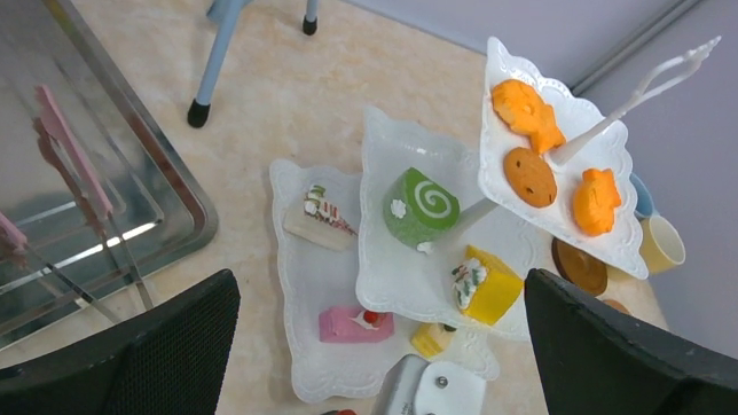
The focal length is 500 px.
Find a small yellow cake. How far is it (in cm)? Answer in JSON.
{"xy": [486, 286], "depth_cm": 38.1}
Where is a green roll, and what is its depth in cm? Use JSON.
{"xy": [422, 209], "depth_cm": 39.2}
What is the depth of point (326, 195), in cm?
53.9
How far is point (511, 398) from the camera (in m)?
0.568
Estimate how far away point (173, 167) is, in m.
0.466
